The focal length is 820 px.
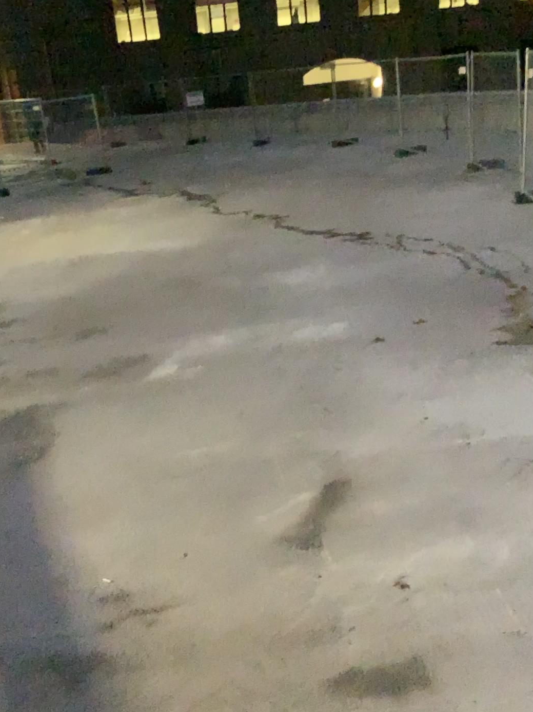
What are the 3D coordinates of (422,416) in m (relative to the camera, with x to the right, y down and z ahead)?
(0.94, 0.37, 4.92)

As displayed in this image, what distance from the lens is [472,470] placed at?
169 inches

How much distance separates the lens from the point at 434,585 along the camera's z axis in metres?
3.45

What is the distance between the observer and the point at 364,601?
3.41 metres

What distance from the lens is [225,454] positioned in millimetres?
4748

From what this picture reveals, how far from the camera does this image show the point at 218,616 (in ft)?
11.2

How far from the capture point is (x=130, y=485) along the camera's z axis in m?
4.53

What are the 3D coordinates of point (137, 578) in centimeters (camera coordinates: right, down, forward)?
(-59, 102, 372)

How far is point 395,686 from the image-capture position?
2.95 m

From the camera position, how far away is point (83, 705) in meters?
2.99

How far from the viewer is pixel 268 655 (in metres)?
3.16

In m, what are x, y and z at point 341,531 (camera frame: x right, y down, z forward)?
(0.36, 0.85, 3.90)
